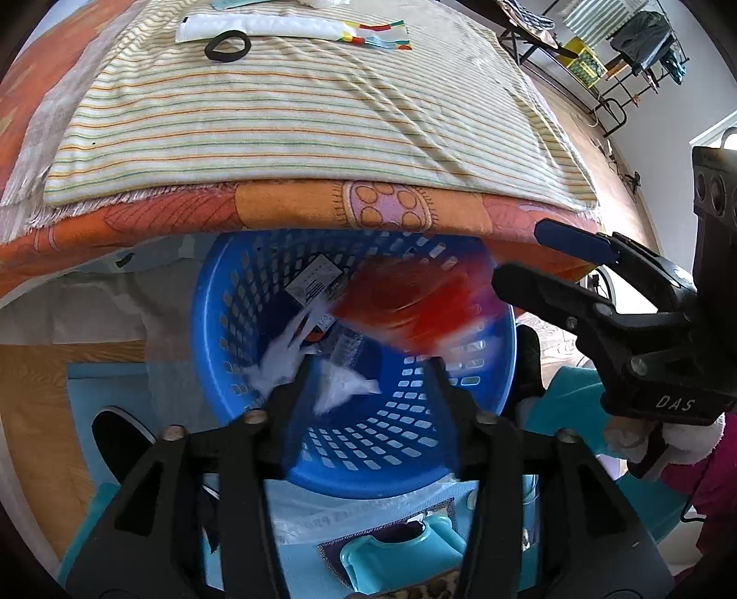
Operator: Where along the depth axis is point column 604, row 310, counting from the camera? Use cm.
Robot: 7.6 cm
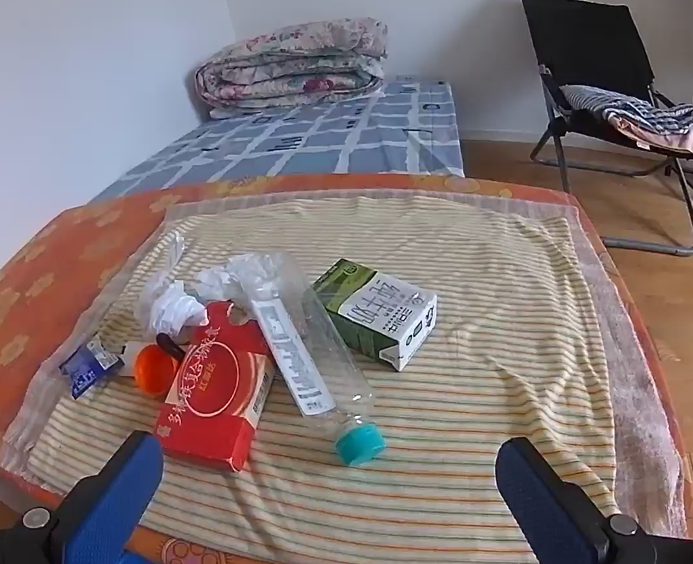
Operator: Where along the depth axis is point column 152, row 450, counting from the camera? Use cm.
Robot: 8.8 cm
